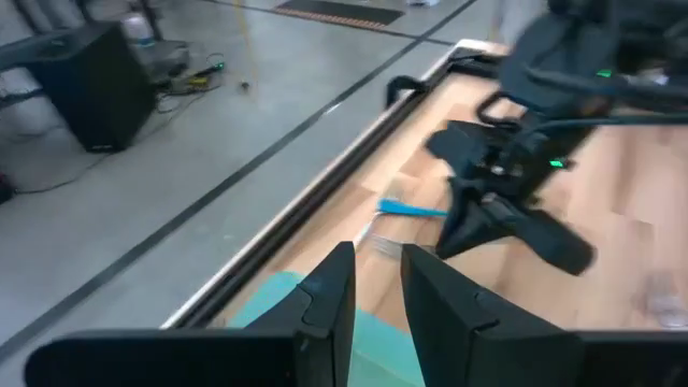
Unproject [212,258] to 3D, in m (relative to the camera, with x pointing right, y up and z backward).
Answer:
(-0.577, -0.264, -1.487)

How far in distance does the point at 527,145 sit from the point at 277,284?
0.782 feet

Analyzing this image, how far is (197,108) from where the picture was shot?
2.409 meters

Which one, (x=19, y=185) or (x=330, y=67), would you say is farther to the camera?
(x=330, y=67)

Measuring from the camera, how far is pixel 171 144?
83.32 inches

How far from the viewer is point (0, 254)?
5.160 ft

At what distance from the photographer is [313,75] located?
8.678ft

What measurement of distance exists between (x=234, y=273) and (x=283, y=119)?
6.394 feet

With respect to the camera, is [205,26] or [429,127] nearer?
[429,127]

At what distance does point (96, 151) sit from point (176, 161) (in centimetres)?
54.0

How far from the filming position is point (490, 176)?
0.294 metres

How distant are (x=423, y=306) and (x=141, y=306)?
155.7 cm

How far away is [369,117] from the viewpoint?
7.123 feet

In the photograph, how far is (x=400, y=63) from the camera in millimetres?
2672

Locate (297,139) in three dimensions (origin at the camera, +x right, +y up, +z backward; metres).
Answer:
(-0.295, 0.341, -2.062)

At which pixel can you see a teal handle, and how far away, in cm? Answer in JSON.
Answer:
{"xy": [411, 210], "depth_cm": 44.6}

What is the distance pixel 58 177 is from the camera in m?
1.943

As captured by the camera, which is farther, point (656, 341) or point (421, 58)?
point (421, 58)
